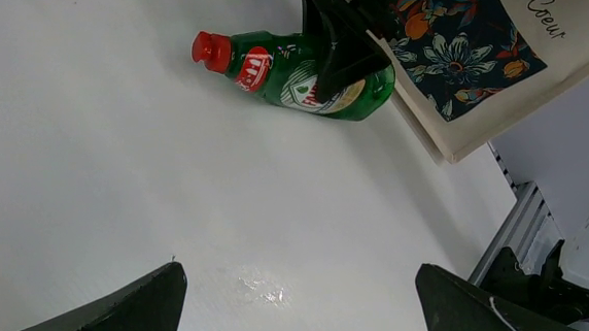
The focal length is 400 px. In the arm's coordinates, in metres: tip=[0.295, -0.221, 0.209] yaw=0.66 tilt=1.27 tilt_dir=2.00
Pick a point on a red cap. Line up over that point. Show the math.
Red cap: at (211, 48)
Where the gripper would land: (149, 317)
Gap right in the image ≈ 0.004 m
Gap up in the image ≈ 0.211 m
Image right, in the arm's axes = (cos(yaw), sin(yaw)) = (cos(0.66), sin(0.66)) = (0.790, 0.613)
Image up, in the arm's axes = (-sin(yaw), cos(yaw)) = (-0.613, 0.790)
Move = gap right * image right + gap up * image up = 0.004 * (0.790, 0.613) + 0.211 * (-0.613, 0.790) = (-0.126, 0.169) m
New position = tip + move = (0.295, -0.221) + (-0.126, 0.169) = (0.169, -0.052) m
Distance to move = sqrt((-0.126)^2 + 0.169^2) = 0.211 m
Lined up to begin with (within 0.02 m)? 0.211 >= 0.02, so no
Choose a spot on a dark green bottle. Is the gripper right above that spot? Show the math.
Dark green bottle: at (276, 67)
Where the gripper would land: (149, 317)
Gap right in the image ≈ 0.061 m
Gap up in the image ≈ 0.216 m
Image right, in the arm's axes = (cos(yaw), sin(yaw)) = (cos(0.66), sin(0.66)) = (0.790, 0.613)
Image up, in the arm's axes = (-sin(yaw), cos(yaw)) = (-0.613, 0.790)
Move = gap right * image right + gap up * image up = 0.061 * (0.790, 0.613) + 0.216 * (-0.613, 0.790) = (-0.084, 0.208) m
New position = tip + move = (0.295, -0.221) + (-0.084, 0.208) = (0.211, -0.013) m
Distance to move = sqrt((-0.084)^2 + 0.208^2) = 0.224 m
Lined up (within 0.02 m)? 0.224 >= 0.02, so no
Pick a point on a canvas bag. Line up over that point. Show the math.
Canvas bag: at (523, 34)
Where the gripper would land: (149, 317)
Gap right in the image ≈ 0.292 m
Gap up in the image ≈ 0.298 m
Image right, in the arm's axes = (cos(yaw), sin(yaw)) = (cos(0.66), sin(0.66)) = (0.790, 0.613)
Image up, in the arm's axes = (-sin(yaw), cos(yaw)) = (-0.613, 0.790)
Move = gap right * image right + gap up * image up = 0.292 * (0.790, 0.613) + 0.298 * (-0.613, 0.790) = (0.048, 0.414) m
New position = tip + move = (0.295, -0.221) + (0.048, 0.414) = (0.343, 0.193) m
Distance to move = sqrt(0.048^2 + 0.414^2) = 0.417 m
Lined up to begin with (within 0.02 m)? 0.417 >= 0.02, so no
